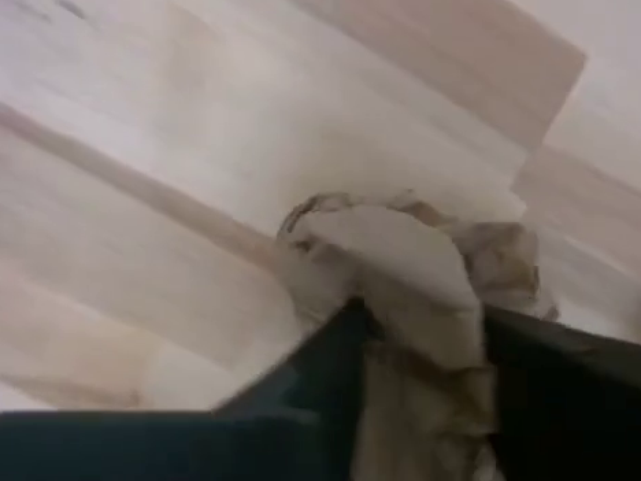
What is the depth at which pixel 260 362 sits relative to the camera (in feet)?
0.468

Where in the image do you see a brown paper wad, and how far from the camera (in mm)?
(406, 281), 97 mm

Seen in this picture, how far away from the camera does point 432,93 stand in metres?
0.124

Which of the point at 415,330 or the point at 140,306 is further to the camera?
the point at 140,306

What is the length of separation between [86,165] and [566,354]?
0.127 metres

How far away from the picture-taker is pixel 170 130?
12.7 cm

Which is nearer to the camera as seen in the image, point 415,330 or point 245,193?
point 415,330

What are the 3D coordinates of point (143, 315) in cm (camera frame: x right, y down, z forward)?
(-5.3, 2.3, 14.0)

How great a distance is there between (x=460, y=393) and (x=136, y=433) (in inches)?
2.82

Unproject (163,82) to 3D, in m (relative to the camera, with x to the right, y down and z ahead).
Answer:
(-0.042, -0.043, 0.124)

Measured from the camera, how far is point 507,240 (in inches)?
4.79

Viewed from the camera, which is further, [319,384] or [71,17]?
[71,17]

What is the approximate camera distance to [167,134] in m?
0.127

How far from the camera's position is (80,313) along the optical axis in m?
0.140

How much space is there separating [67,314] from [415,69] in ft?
0.409

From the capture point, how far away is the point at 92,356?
143 mm

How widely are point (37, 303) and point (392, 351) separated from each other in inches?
4.21

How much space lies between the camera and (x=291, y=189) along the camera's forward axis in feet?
0.427
